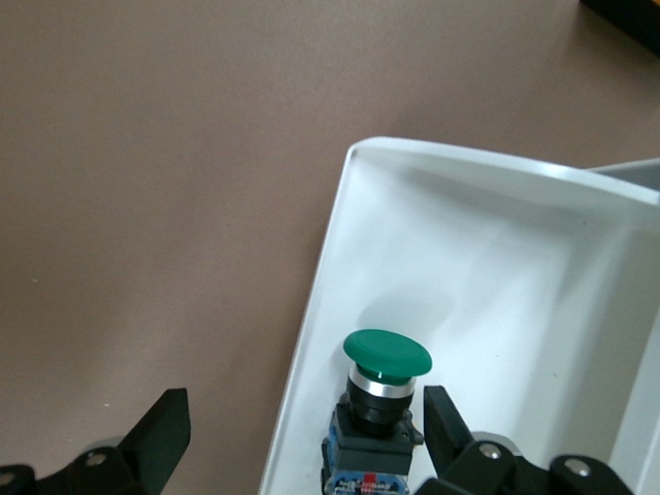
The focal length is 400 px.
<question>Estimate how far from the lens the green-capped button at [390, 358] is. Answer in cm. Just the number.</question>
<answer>16.3</answer>
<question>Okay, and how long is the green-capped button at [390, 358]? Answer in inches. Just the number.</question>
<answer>1.4</answer>
